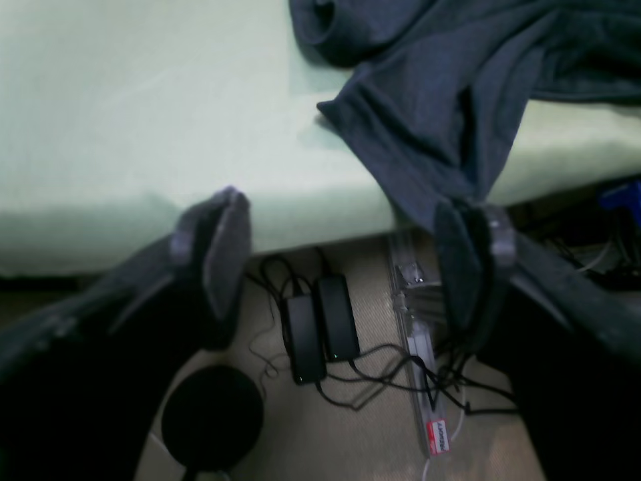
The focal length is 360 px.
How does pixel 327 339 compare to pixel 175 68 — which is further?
pixel 327 339

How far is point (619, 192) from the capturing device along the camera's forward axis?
0.244 m

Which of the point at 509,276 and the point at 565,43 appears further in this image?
the point at 565,43

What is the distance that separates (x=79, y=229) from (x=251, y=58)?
0.384 ft

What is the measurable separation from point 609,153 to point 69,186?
287 mm

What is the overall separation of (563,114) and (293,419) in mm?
910

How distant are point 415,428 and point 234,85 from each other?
0.993 metres

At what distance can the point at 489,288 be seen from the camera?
0.070 m

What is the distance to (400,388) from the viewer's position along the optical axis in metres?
0.944

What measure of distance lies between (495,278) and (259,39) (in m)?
0.179

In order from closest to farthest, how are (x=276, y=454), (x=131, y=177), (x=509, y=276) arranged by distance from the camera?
(x=509, y=276) → (x=131, y=177) → (x=276, y=454)

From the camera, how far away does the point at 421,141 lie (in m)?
0.184

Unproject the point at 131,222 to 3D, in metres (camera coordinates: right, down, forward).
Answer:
(-0.088, -0.009, 0.177)

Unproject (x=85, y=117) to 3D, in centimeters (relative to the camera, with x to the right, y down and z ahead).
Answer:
(-10.9, -5.7, 17.8)

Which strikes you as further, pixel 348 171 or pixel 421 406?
pixel 421 406

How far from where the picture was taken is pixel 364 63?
0.625ft

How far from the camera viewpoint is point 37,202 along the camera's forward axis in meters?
0.172

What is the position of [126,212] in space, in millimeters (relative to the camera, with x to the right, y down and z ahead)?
(-90, -13, 176)

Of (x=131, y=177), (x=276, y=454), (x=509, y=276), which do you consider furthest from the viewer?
(x=276, y=454)

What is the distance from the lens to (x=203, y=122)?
18.3 centimetres

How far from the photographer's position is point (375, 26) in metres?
0.190

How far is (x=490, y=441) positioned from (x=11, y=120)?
1083mm

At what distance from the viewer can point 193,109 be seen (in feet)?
0.601
